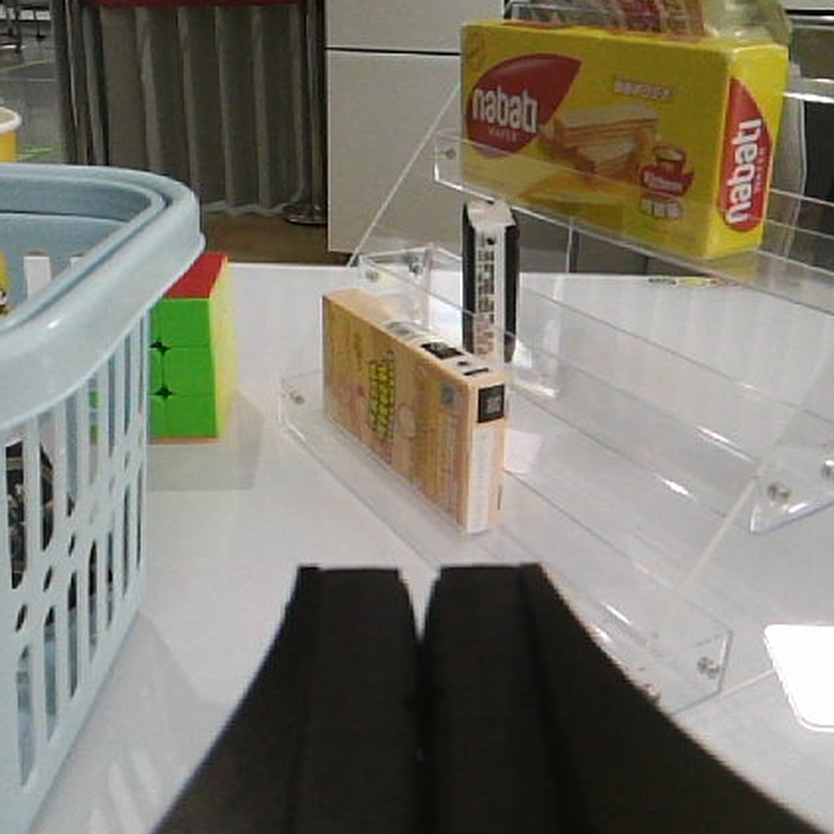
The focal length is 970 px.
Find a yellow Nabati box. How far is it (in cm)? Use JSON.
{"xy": [631, 133], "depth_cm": 45.7}
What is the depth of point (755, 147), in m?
0.43
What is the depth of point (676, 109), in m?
0.43
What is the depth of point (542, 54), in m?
0.50
